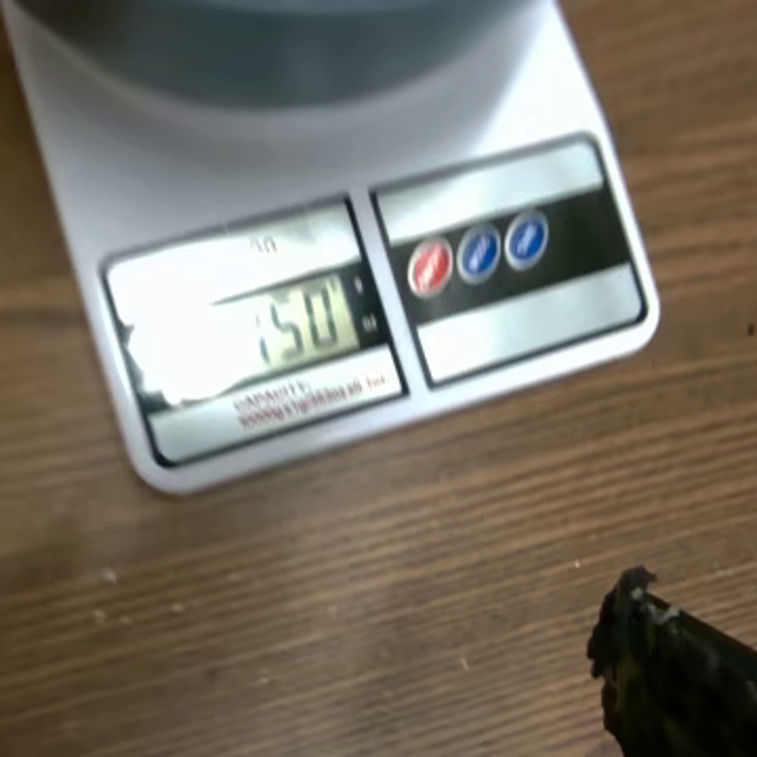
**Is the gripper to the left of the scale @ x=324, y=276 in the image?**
yes

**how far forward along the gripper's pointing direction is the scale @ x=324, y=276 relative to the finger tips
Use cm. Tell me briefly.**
Around 10.3 cm to go.

